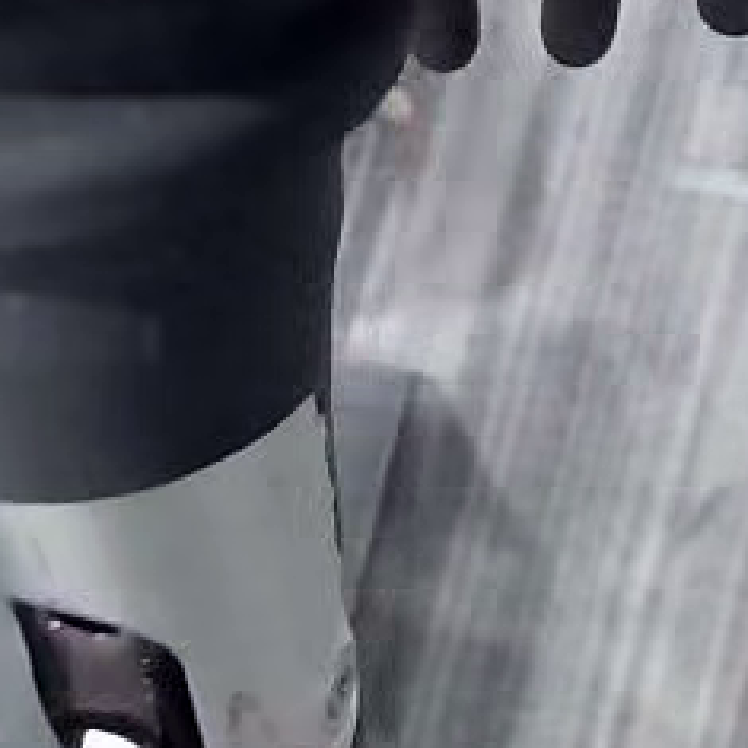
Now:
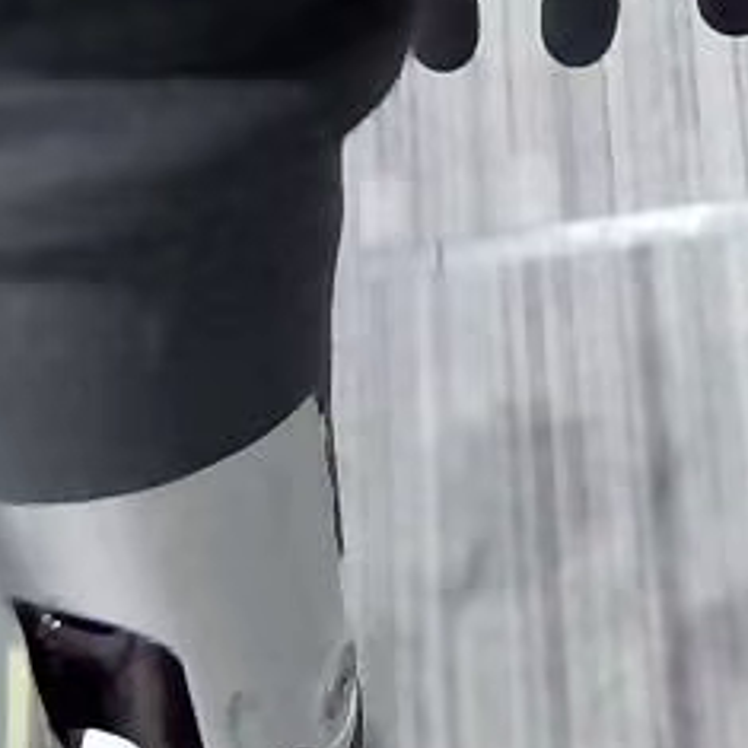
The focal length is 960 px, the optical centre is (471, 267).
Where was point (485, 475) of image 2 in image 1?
out of view
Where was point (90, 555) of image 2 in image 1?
on the gripper
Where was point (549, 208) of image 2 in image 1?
out of view
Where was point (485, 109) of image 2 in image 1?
out of view
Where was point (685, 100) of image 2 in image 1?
out of view
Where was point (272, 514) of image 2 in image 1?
on the gripper
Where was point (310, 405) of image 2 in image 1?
on the gripper
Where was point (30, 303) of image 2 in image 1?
on the gripper
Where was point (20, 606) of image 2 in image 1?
on the gripper
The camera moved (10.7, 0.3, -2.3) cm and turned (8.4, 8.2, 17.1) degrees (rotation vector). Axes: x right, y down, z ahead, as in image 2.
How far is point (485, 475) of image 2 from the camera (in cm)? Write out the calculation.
Match in image 1: out of view, so can't triangulate
Depth by eye ≈ 58.2 cm
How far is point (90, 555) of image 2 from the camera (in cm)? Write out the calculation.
Match in image 1: it moves with the camera, so can't triangulate
Depth by eye ≈ 6.5 cm
